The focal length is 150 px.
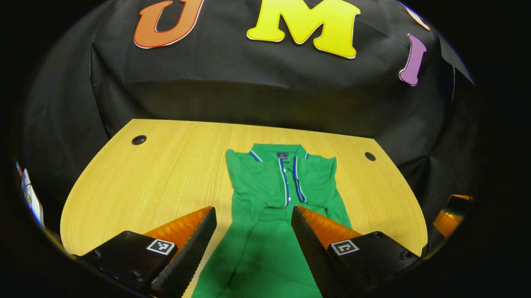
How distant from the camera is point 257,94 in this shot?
1.115 ft

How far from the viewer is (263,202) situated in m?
0.277

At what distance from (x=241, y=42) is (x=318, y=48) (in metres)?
0.182

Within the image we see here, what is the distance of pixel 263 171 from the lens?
34.8 cm

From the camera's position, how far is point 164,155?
0.324m

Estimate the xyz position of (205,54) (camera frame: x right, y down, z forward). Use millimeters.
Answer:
(-139, -253, 242)

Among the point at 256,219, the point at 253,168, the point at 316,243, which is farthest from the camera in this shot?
the point at 253,168

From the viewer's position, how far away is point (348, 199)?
0.949 ft

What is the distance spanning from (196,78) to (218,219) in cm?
36.9

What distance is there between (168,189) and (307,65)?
1.503ft

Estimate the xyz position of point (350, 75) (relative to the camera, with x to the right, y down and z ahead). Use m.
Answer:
(0.235, -0.228, 0.291)

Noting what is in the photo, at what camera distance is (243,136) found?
446 millimetres

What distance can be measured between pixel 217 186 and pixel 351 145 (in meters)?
0.452

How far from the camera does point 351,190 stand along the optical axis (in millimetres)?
309

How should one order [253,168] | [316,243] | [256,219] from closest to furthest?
[316,243], [256,219], [253,168]

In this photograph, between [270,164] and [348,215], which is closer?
[348,215]

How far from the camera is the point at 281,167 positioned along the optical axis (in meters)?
0.356

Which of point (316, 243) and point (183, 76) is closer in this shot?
point (316, 243)

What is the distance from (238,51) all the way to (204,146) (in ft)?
0.976

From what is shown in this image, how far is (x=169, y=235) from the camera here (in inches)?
2.59

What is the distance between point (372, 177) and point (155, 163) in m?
0.641

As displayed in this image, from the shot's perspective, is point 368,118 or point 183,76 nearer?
point 183,76

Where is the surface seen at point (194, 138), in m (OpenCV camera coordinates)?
(-0.215, -0.032, 0.393)
